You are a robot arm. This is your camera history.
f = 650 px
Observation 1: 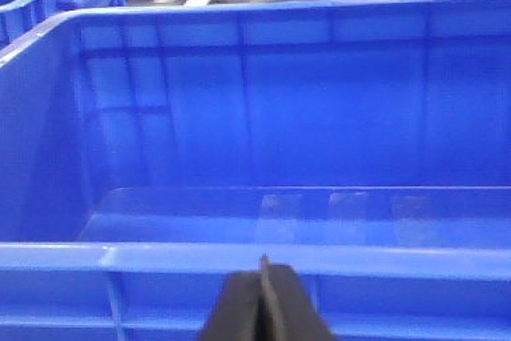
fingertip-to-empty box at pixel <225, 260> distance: 9.9 centimetres.
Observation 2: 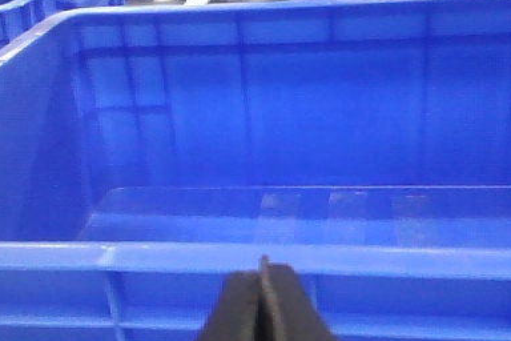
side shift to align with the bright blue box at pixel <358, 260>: Right: 3.2 centimetres.
